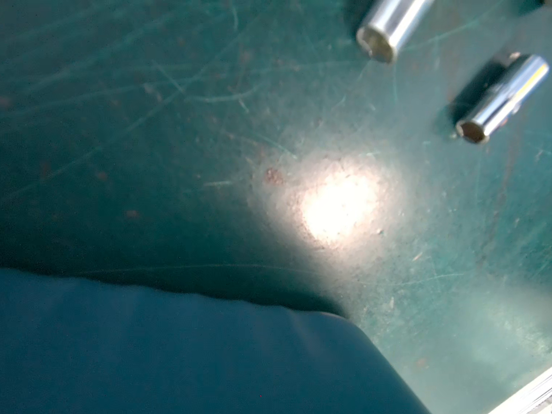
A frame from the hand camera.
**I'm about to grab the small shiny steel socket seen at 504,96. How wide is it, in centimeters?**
1.2 cm.

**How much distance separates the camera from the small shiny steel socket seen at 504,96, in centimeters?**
8.1 cm.

